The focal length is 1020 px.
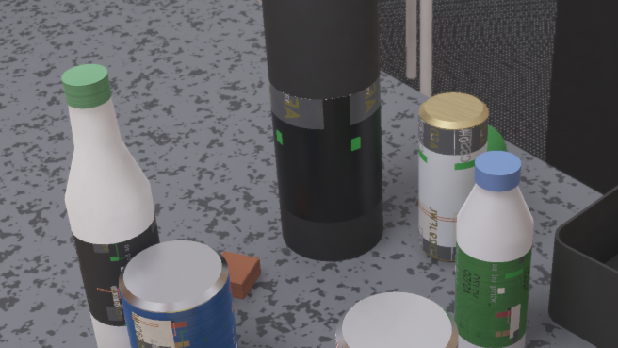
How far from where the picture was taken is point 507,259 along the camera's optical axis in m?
0.69

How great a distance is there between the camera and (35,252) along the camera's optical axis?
0.89m

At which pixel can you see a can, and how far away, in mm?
[181, 320], 657 mm

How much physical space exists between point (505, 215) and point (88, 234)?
28.3 cm

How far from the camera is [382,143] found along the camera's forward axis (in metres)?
1.00

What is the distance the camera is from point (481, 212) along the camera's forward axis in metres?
0.69

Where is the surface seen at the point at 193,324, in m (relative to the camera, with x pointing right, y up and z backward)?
(-0.075, -0.098, -0.662)

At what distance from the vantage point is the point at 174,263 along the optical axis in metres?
0.69

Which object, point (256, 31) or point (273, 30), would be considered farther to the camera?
point (256, 31)

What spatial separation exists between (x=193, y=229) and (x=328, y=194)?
0.489 feet

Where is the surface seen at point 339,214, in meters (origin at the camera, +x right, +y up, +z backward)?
(0.025, -0.033, -0.829)

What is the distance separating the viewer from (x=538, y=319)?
784 millimetres

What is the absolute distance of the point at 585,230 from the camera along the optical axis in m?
0.78

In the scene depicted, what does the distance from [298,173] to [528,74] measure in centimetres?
218.8

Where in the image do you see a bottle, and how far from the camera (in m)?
[493, 262], 0.696 m

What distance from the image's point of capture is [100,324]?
749 millimetres

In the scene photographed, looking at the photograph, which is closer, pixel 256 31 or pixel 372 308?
pixel 372 308

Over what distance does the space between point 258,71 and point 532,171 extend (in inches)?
13.67

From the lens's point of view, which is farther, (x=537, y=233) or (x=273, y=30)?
(x=537, y=233)
